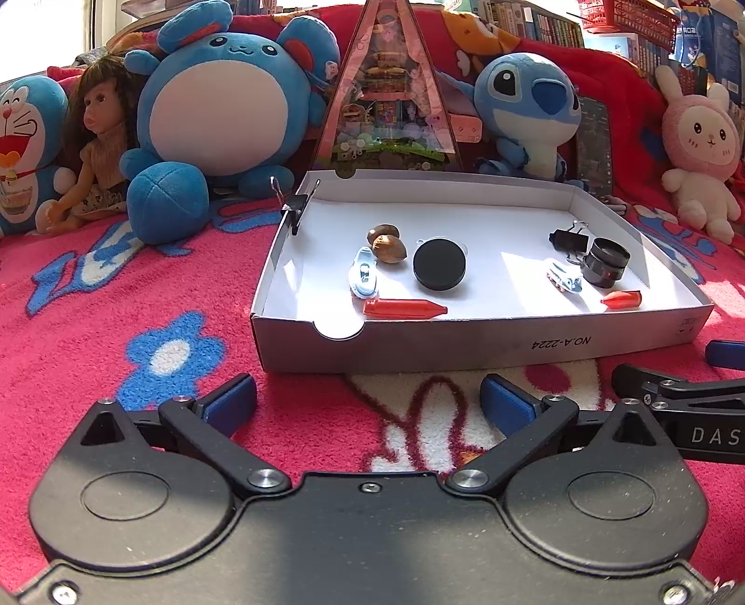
Sweeping across the image from its right edge, which of the triangular diorama or the doll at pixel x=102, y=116 would the gripper draw level with first?
A: the triangular diorama
B: the doll
Answer:
A
To get the black round lid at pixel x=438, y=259 sharp after focusing on the triangular diorama, would the focus have to move closer in?
A: yes
B: no
Answer:
A
Suppose a pointer is wrongly resting on the doll instead of the triangular diorama. To fix it, should it slide left or right in the picture?
A: left
B: right
Answer:
B
If this photo were rotated 180 degrees, which would then sit nearer the top edge, the black round lid or the triangular diorama?
A: the triangular diorama
B: the black round lid
Answer:
B
Applying a synthetic depth-of-field filter focused right near the lens, which would lose more detail, the triangular diorama or the black round lid?
A: the triangular diorama
B: the black round lid
Answer:
A
